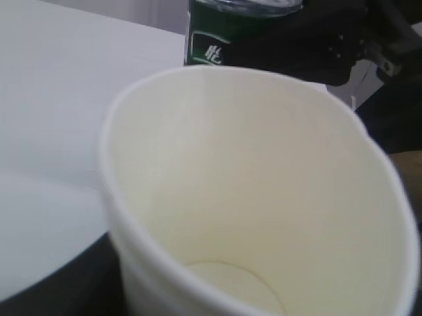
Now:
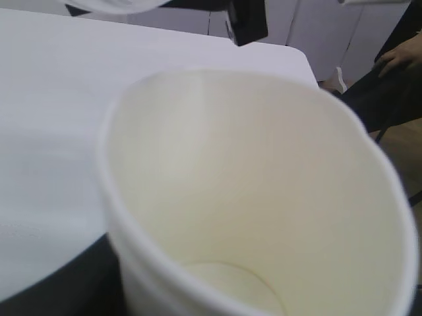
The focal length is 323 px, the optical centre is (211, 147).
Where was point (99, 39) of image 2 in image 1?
[138, 34]
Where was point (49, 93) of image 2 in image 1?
[94, 73]
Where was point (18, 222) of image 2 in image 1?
[67, 170]
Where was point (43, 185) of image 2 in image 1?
[87, 145]
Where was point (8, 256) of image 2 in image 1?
[58, 194]
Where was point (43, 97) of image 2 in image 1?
[88, 76]
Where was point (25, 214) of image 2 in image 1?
[73, 165]
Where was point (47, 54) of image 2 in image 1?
[92, 42]
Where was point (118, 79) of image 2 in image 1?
[153, 70]
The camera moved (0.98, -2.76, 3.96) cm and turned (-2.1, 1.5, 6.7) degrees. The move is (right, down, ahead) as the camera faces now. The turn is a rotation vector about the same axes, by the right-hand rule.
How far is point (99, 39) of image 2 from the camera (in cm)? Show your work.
Match in image 1: (138, 34)
Lens distortion: small
With the camera's turn undone = (138, 34) rotated by (2.1, -1.5, -6.7) degrees = (114, 30)
Disparity in x = 114 − 99 = 15 px
Pixels from centre = 114 − 211 = -97 px
Depth = (focal length × move right − pixels from centre × move ahead) ÷ disparity = (323 × 0.98 − (-97) × 3.96) ÷ 15 = (316.54 − (-384.12)) ÷ 15 = 700.66 ÷ 15 = 46.7 cm
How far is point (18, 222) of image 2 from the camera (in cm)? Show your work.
Match in image 1: (67, 170)
Lens distortion: small
With the camera's turn undone = (67, 170) rotated by (2.1, -1.5, -6.7) degrees = (60, 176)
Disparity in y = 176 − 222 = -46 px
Pixels from centre = 176 − 147 = 29 px
Depth = (focal length × move down − pixels from centre × move ahead) ÷ disparity = (323 × (-2.76) − 29 × 3.96) ÷ (-46) = (-891.48 − 114.84) ÷ (-46) = -1006.32 ÷ (-46) = 21.9 cm
